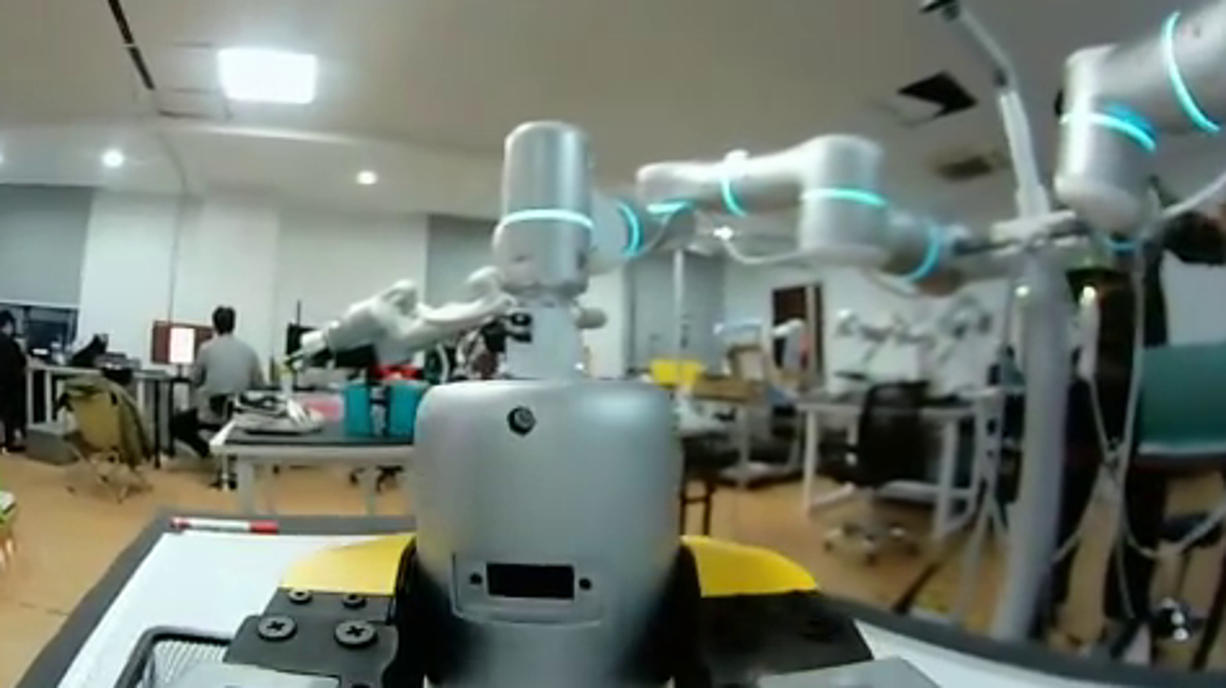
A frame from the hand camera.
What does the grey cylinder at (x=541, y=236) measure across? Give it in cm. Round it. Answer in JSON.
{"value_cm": 9}
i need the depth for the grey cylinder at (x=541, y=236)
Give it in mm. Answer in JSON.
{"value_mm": 560}
